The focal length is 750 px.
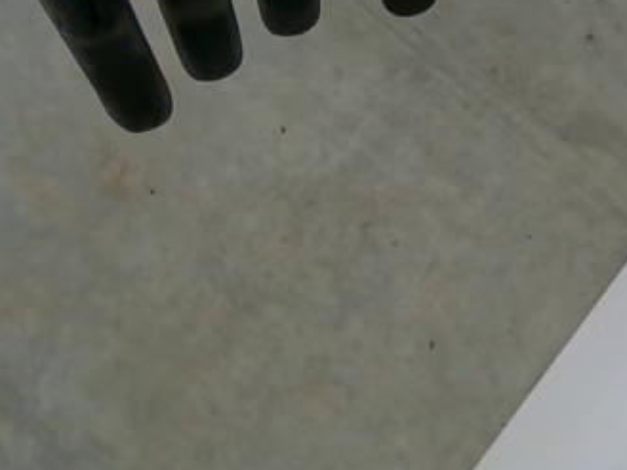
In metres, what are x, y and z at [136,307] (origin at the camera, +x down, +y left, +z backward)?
(0.063, 0.149, -0.667)

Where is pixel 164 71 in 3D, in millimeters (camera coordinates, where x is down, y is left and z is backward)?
(-138, 123, -667)

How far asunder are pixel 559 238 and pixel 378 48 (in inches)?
9.20

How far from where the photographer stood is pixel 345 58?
663mm

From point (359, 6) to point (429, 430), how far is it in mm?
381

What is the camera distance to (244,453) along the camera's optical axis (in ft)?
2.18

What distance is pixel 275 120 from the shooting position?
2.181ft

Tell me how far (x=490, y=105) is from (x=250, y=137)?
0.21m

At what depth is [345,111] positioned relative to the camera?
0.66m

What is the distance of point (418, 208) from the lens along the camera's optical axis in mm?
662

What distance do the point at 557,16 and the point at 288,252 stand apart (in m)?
0.32

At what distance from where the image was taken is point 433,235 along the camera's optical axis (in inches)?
26.03

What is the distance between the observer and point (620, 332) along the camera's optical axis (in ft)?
1.84

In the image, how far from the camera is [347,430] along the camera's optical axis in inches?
26.09

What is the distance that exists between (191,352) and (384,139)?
0.821 feet

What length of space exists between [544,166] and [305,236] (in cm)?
22.2

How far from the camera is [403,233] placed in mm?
662

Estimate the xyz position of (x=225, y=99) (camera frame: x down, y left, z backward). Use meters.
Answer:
(-0.115, 0.072, -0.666)
